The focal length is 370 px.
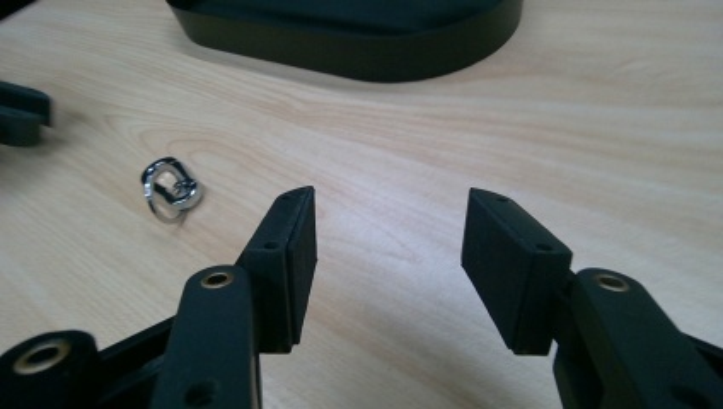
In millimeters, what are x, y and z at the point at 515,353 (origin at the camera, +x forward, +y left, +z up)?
(79, -33, -32)

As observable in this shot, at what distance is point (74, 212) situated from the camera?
211 mm

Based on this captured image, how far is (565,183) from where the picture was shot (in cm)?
16.2

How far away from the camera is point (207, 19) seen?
274 millimetres

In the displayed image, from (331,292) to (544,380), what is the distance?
8.2cm

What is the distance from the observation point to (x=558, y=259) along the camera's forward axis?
71 mm

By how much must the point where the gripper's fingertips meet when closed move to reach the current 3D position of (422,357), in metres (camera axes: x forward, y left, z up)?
(0.019, -0.013, -0.048)

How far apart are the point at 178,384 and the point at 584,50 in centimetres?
25.0

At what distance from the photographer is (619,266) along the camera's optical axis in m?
0.14

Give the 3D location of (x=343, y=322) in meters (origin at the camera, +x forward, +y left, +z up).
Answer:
(0.144, 0.007, -0.046)

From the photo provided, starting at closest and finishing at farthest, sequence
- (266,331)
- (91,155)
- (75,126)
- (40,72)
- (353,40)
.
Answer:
(266,331) < (353,40) < (91,155) < (75,126) < (40,72)

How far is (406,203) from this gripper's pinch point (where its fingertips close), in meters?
0.06

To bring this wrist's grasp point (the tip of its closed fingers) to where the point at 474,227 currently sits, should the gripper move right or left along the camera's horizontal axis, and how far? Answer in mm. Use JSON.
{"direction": "right", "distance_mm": 21}

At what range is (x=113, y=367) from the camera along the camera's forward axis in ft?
0.20

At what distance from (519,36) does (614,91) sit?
70mm

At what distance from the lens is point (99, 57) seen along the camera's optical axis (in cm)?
32.8

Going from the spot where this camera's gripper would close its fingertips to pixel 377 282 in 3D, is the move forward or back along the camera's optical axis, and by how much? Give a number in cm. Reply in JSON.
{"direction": "forward", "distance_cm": 3.9}

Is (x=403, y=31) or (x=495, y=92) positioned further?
(x=403, y=31)

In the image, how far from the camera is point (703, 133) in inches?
6.46

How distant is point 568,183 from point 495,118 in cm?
5.2

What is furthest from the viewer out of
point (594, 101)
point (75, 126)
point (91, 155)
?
point (75, 126)

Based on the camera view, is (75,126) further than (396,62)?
Yes

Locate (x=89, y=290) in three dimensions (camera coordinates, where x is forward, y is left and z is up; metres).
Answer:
(0.176, 0.130, -0.041)

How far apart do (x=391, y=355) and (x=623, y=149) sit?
0.14 m

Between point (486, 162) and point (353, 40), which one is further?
point (353, 40)

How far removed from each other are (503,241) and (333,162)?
0.13 meters

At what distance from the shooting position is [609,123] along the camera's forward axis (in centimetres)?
17.7
